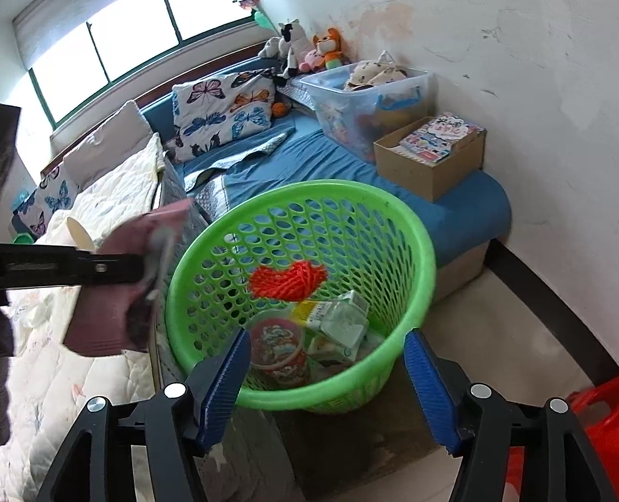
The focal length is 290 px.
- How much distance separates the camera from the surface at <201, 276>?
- Estimated at 33.2 cm.
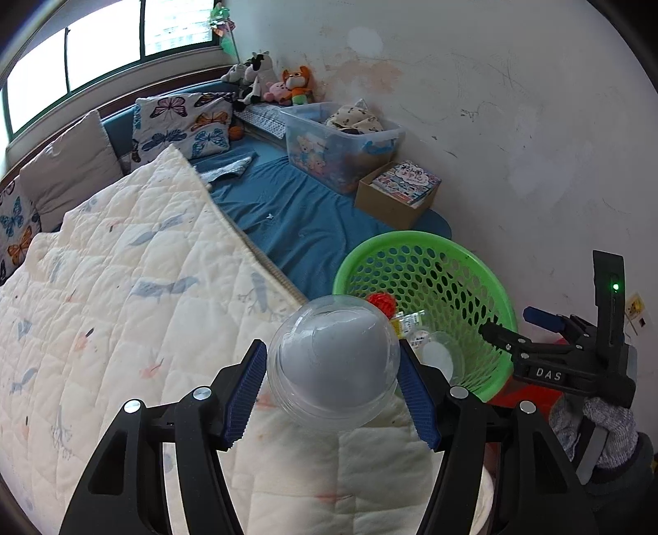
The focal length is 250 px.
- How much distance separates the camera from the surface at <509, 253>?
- Estimated at 74.5 cm.
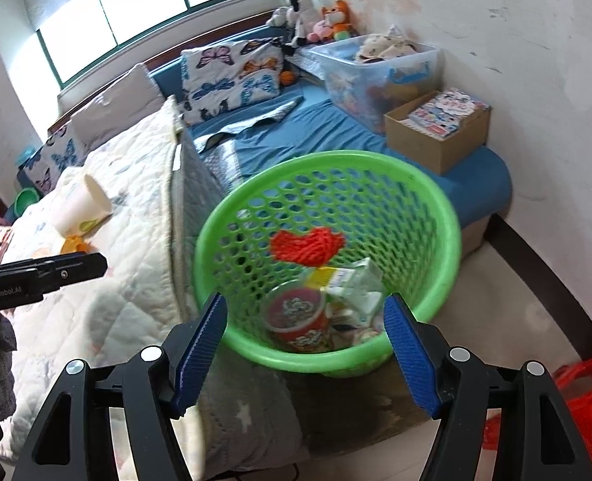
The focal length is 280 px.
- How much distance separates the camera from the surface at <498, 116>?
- Estimated at 59.5 cm.
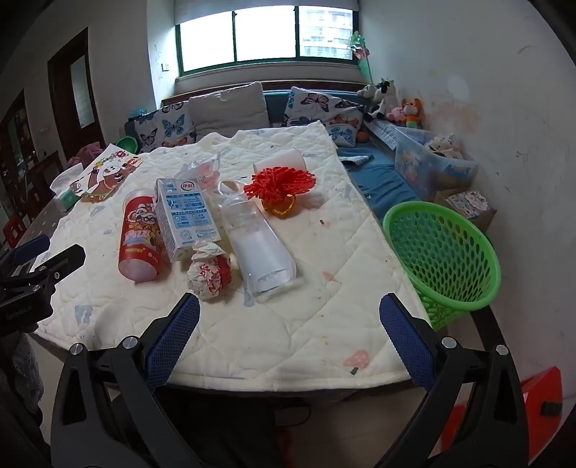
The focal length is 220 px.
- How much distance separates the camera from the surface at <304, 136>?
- Estimated at 61.8 cm.
